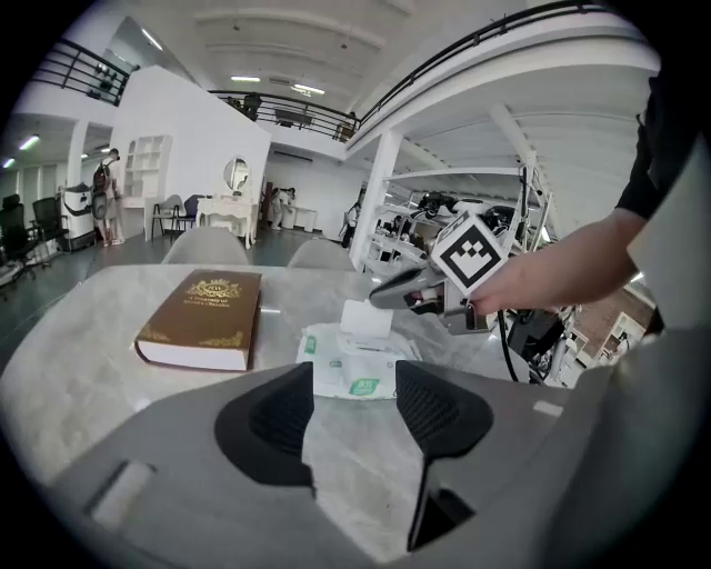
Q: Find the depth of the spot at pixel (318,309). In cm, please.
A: 37.7 cm.
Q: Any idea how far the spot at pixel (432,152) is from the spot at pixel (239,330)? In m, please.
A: 4.111 m.
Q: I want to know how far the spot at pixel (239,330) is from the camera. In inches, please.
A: 7.6 in.
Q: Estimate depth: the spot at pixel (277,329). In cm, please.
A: 28.2 cm.
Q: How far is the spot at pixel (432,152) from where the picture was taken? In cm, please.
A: 275.3 cm.
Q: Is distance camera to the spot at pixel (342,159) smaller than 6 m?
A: Yep.
